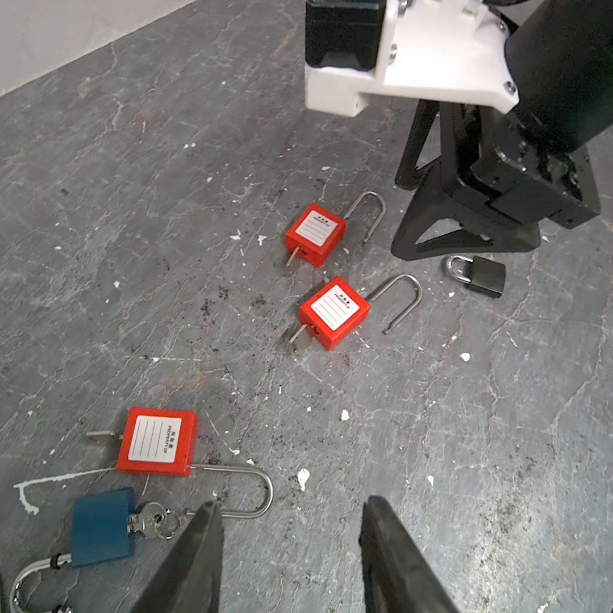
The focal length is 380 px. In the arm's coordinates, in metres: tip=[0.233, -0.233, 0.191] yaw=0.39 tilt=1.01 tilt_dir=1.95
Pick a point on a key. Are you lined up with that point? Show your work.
Key: pixel (151, 521)
Spot straight below the gripper: (283, 545)
Error right in the picture ~ -0.084 m
Error up in the picture ~ 0.014 m
Picture right, in the arm's axes = (cos(yaw), sin(yaw)) = (cos(0.39), sin(0.39)) = (0.925, 0.380)
Picture up, in the arm's axes = (-sin(yaw), cos(yaw)) = (-0.380, 0.925)
Move = error right * picture right + error up * picture up = -0.084 * (0.925, 0.380) + 0.014 * (-0.380, 0.925) = (-0.083, -0.019) m
Target = tip + move = (0.233, -0.233) + (-0.083, -0.019) = (0.150, -0.252) m
Distance to move = sqrt((-0.083)**2 + (-0.019)**2) = 0.085 m
Lined up (within 0.02 m)? 0.085 >= 0.02, so no
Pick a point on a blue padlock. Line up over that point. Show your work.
Blue padlock: pixel (101, 526)
Spot straight below the gripper: (283, 545)
Error right in the picture ~ -0.112 m
Error up in the picture ~ 0.011 m
Picture right, in the arm's axes = (cos(yaw), sin(yaw)) = (cos(0.39), sin(0.39)) = (0.925, 0.380)
Picture up, in the arm's axes = (-sin(yaw), cos(yaw)) = (-0.380, 0.925)
Move = error right * picture right + error up * picture up = -0.112 * (0.925, 0.380) + 0.011 * (-0.380, 0.925) = (-0.108, -0.032) m
Target = tip + move = (0.233, -0.233) + (-0.108, -0.032) = (0.125, -0.265) m
Distance to move = sqrt((-0.108)**2 + (-0.032)**2) = 0.113 m
Already lined up (within 0.02 m)? 0.113 >= 0.02, so no
